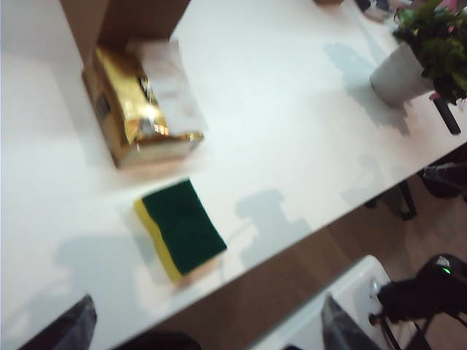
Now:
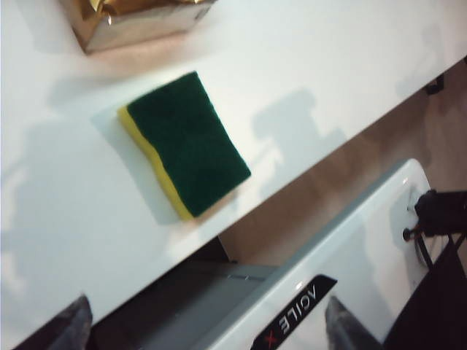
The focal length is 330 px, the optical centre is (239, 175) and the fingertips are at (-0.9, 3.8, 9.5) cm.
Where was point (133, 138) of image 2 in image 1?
[142, 220]
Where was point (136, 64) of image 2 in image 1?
[149, 175]
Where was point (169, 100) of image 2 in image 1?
[170, 195]
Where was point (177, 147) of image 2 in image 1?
[173, 225]
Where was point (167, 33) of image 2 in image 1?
[171, 157]
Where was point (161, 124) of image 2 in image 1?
[163, 209]
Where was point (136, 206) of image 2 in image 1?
[139, 269]
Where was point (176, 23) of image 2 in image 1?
[178, 151]
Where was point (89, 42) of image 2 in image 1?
[121, 160]
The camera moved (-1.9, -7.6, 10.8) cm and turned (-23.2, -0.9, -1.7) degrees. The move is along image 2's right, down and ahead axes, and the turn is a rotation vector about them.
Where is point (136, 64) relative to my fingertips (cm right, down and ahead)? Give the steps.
Match in image 1: (149, 175)
Lens distortion: small
With the camera's turn undone = (149, 175) rotated by (23.2, 0.9, 1.7) degrees = (149, 31)
Disparity in y = 31 − 64 = -33 px
Pixels from centre = 31 − 175 = -144 px
Depth = (focal length × move down − pixels from centre × move ahead) ÷ disparity = (330 × (-7.6) − (-144) × 10.8) ÷ (-33) = (-2508 − (-1555.2)) ÷ (-33) = -952.8 ÷ (-33) = 28.9 cm
Right of the camera = (x − centre x) × depth ÷ focal length = (136 − 239) × 28.9 ÷ 330 = -9.0 cm
Down from the camera = (y − centre y) × depth ÷ focal length = (64 − 175) × 28.9 ÷ 330 = -9.7 cm
Offset = (right, down, depth) − fingertips = (-9.0, -9.7, 28.9) − (-0.9, 3.8, 9.5) = (-8.1, -13.5, 19.4) cm
Between the fingers? no
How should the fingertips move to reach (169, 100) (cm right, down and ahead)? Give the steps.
Match in image 1: (170, 195)
Lens distortion: small
With the camera's turn undone = (170, 195) rotated by (23.2, 0.9, 1.7) degrees = (173, 55)
Disparity in y = 55 − 100 = -45 px
Pixels from centre = 55 − 175 = -120 px
Depth = (focal length × move down − pixels from centre × move ahead) ÷ disparity = (330 × (-7.6) − (-120) × 10.8) ÷ (-45) = (-2508 − (-1296)) ÷ (-45) = -1212 ÷ (-45) = 26.9 cm
Right of the camera = (x − centre x) × depth ÷ focal length = (169 − 239) × 26.9 ÷ 330 = -5.7 cm
Down from the camera = (y − centre y) × depth ÷ focal length = (100 − 175) × 26.9 ÷ 330 = -6.1 cm
Offset = (right, down, depth) − fingertips = (-5.7, -6.1, 26.9) − (-0.9, 3.8, 9.5) = (-4.8, -9.9, 17.4) cm
Between the fingers? no
